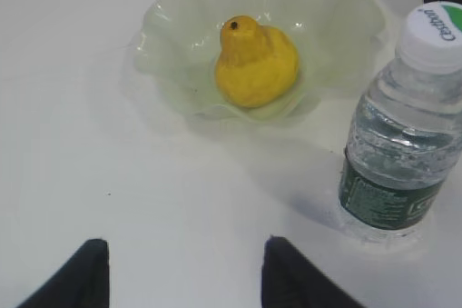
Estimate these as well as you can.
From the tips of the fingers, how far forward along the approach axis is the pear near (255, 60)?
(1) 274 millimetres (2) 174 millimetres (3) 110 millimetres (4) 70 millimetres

(1) 274 millimetres

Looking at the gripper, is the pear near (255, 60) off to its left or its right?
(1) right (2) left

(1) right

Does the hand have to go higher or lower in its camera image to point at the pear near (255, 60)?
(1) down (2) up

(2) up

